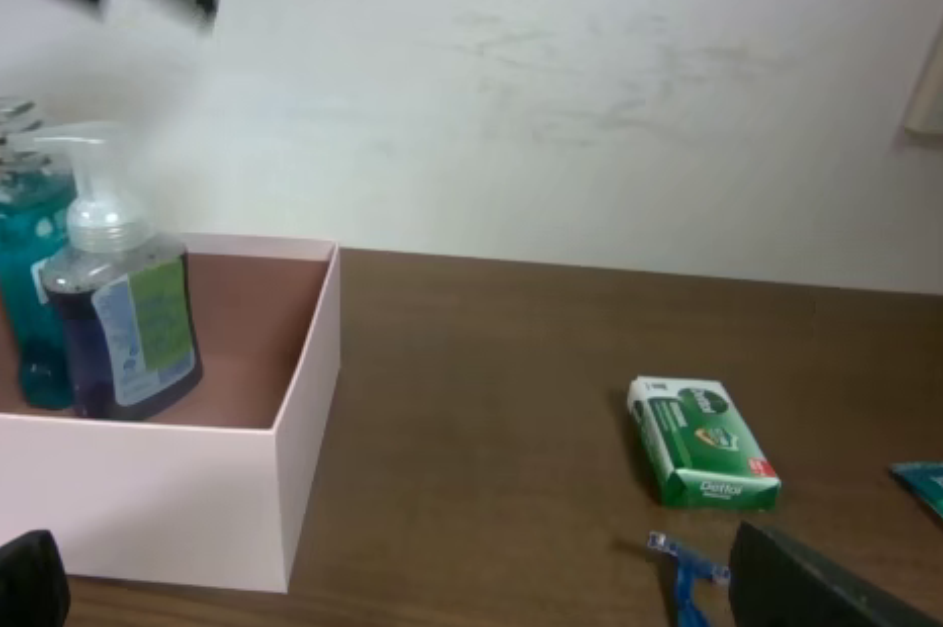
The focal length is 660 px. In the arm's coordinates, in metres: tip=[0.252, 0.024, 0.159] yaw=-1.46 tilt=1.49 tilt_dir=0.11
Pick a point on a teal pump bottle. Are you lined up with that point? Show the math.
Teal pump bottle: at (23, 267)
Spot straight below the gripper: below the image
Gap right in the image ≈ -0.190 m
Gap up in the image ≈ 0.253 m
Image right, in the arm's axes = (cos(yaw), sin(yaw)) = (cos(-1.46), sin(-1.46)) = (0.111, -0.994)
Image up, in the arm's axes = (-sin(yaw), cos(yaw)) = (0.994, 0.111)
Move = gap right × image right + gap up × image up = -0.190 × (0.111, -0.994) + 0.253 × (0.994, 0.111) = (0.230, 0.217) m
New position = tip + move = (0.252, 0.024) + (0.230, 0.217) = (0.482, 0.241) m
Distance to move = √(0.230² + 0.217²) = 0.316 m
Lined up (within 0.02 m)? 0.316 ≥ 0.02, so no
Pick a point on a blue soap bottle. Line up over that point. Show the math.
Blue soap bottle: at (124, 318)
Spot straight below the gripper: below the image
Gap right in the image ≈ -0.132 m
Gap up in the image ≈ 0.234 m
Image right, in the arm's axes = (cos(yaw), sin(yaw)) = (cos(-1.46), sin(-1.46)) = (0.111, -0.994)
Image up, in the arm's axes = (-sin(yaw), cos(yaw)) = (0.994, 0.111)
Move = gap right × image right + gap up × image up = -0.132 × (0.111, -0.994) + 0.234 × (0.994, 0.111) = (0.218, 0.157) m
New position = tip + move = (0.252, 0.024) + (0.218, 0.157) = (0.470, 0.181) m
Distance to move = √(0.218² + 0.157²) = 0.269 m
Lined up already (within 0.02 m)? 0.269 ≥ 0.02, so no
